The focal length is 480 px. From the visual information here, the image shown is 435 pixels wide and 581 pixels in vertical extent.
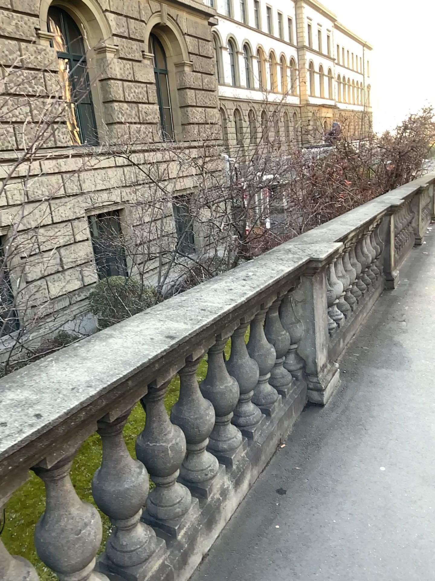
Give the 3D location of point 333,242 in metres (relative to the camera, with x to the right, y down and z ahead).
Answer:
(0.82, -0.29, 3.39)

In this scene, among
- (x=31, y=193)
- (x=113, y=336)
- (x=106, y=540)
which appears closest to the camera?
(x=113, y=336)

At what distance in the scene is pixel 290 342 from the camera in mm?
3152

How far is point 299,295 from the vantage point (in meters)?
3.22

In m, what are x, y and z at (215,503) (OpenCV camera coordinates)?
(-0.01, 0.99, 2.17)

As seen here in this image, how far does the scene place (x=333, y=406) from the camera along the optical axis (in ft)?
10.6

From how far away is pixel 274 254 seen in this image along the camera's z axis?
2.98 meters

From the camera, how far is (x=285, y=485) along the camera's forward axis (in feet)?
8.04

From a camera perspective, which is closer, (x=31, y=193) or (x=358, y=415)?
(x=31, y=193)

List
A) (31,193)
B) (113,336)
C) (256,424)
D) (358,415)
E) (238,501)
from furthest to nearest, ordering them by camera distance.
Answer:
(358,415) > (256,424) > (238,501) > (31,193) > (113,336)

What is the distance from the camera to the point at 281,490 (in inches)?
95.4

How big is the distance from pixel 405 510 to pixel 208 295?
1.36m

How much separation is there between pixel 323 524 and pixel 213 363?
0.88 m

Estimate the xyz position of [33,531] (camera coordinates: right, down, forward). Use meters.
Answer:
(-0.55, 0.75, 1.45)

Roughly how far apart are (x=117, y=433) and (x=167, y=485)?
465 mm

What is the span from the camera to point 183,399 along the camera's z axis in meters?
2.06

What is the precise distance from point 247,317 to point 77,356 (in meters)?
1.16

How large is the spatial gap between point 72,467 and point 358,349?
2.76 meters

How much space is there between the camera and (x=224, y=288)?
2.26 m

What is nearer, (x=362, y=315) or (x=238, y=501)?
(x=238, y=501)

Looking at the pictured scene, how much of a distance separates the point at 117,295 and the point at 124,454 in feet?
4.06

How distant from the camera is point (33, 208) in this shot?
1995 mm

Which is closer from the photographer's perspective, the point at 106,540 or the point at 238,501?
the point at 106,540
